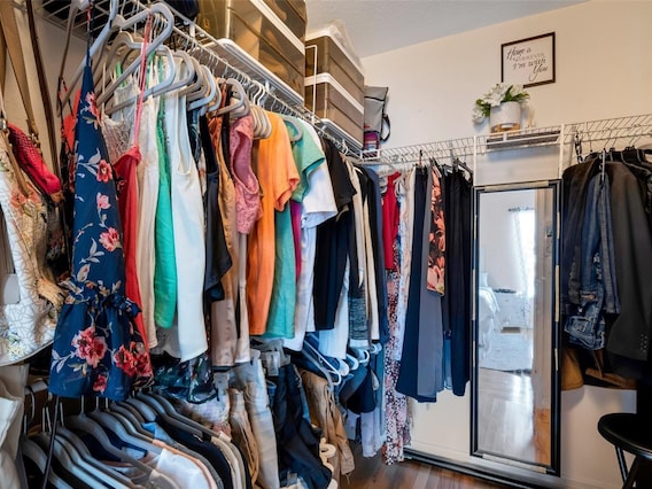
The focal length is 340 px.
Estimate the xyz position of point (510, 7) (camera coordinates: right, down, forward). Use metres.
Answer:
(0.98, -1.25, 1.76)

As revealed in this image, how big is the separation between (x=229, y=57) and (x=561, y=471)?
2453 millimetres

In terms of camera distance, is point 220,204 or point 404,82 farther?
point 404,82

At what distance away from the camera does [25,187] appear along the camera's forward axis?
1.88ft

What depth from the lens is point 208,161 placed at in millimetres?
839

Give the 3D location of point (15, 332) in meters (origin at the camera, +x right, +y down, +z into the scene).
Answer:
(-0.47, 0.13, 0.53)

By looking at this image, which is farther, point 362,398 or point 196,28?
point 362,398

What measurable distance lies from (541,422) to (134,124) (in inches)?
82.4

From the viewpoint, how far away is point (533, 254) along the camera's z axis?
5.50 feet

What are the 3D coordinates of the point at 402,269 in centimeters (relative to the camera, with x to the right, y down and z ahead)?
(36, 12, 159)

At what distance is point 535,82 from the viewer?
1.80 m

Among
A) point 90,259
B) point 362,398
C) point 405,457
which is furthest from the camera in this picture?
point 405,457

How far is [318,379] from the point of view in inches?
54.5

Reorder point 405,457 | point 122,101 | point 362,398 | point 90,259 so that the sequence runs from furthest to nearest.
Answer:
point 405,457 → point 362,398 → point 122,101 → point 90,259

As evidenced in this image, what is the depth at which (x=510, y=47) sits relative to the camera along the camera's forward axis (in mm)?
1858

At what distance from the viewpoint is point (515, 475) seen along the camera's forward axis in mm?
1822

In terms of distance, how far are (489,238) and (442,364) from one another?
703mm

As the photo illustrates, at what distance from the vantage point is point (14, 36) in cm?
71

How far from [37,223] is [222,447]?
2.11 feet

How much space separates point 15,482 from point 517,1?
2504 mm

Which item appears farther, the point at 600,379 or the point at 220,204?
the point at 600,379

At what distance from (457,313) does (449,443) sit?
0.92m

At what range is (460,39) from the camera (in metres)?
1.98
